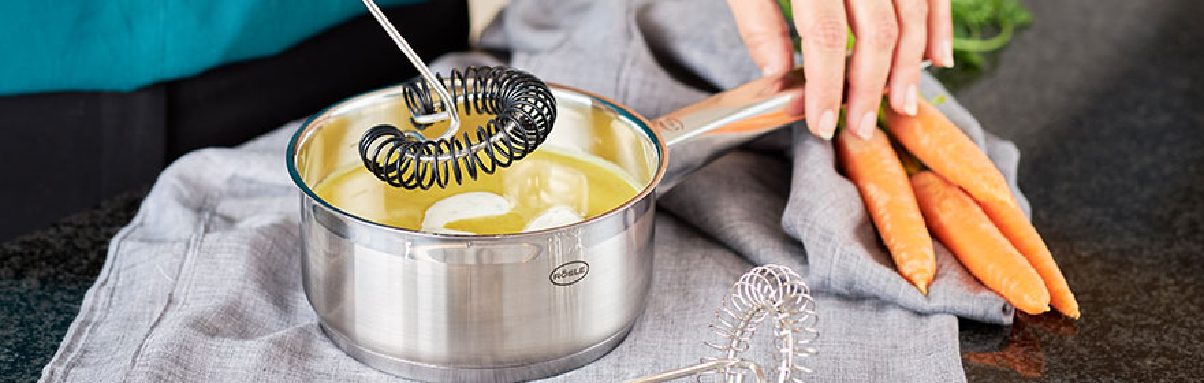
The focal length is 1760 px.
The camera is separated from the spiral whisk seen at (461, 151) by 27.0 inches.
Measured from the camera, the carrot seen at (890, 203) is 32.6 inches away.
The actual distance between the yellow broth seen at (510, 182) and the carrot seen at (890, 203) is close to 7.2 inches.
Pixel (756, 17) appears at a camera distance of 34.3 inches.
